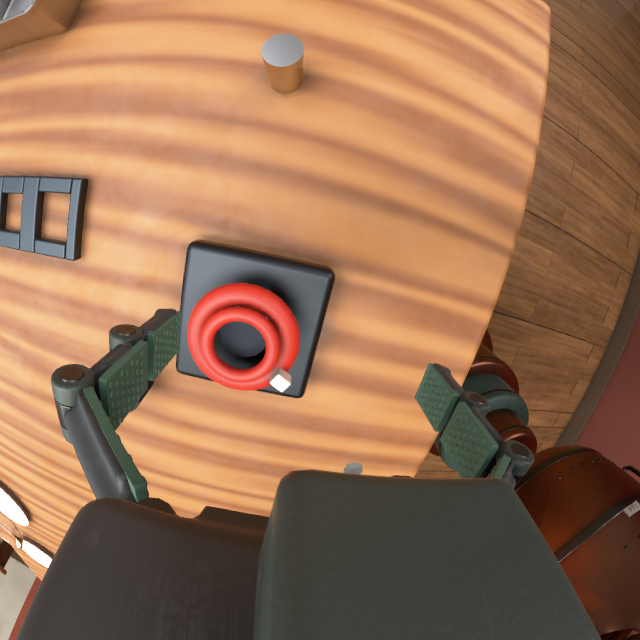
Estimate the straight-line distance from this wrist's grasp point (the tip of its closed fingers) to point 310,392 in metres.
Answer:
0.194

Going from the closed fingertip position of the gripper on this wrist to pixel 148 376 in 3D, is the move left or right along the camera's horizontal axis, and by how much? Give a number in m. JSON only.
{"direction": "left", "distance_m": 0.071}

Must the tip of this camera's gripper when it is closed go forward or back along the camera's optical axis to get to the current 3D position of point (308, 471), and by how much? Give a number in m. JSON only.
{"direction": "back", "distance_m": 0.140}

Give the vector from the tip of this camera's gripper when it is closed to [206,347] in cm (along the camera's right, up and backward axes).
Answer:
(-8.4, -0.1, -7.9)

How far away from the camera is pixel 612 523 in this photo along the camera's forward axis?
10.66 inches

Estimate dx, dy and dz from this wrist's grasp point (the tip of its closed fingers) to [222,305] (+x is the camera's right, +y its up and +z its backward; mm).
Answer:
(-70, 33, -79)

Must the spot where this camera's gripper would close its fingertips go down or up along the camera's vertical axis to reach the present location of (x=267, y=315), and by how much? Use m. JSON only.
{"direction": "up", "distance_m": 0.025}

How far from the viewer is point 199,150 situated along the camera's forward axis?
26.1 centimetres

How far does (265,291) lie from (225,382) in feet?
0.295

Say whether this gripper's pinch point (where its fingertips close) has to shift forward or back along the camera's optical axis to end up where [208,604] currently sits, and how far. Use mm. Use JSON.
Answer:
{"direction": "back", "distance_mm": 143}

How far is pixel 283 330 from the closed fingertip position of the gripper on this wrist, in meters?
0.092

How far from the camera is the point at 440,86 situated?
0.815 feet

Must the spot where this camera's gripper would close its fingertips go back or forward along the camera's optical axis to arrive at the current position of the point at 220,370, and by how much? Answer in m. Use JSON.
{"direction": "forward", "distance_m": 0.087}

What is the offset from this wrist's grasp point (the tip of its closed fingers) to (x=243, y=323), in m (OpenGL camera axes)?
(-0.059, 0.018, -0.105)

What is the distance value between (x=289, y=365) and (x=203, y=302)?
90mm

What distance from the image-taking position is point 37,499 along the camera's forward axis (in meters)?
0.432

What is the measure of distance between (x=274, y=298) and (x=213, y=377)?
9.1 cm

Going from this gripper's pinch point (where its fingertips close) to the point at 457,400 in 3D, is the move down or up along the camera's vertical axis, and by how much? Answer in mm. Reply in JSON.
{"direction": "down", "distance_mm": 19}

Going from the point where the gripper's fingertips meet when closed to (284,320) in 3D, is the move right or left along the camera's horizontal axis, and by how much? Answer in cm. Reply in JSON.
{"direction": "left", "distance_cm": 2.0}

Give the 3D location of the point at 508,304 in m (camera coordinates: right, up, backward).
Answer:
(0.859, 0.071, -1.291)
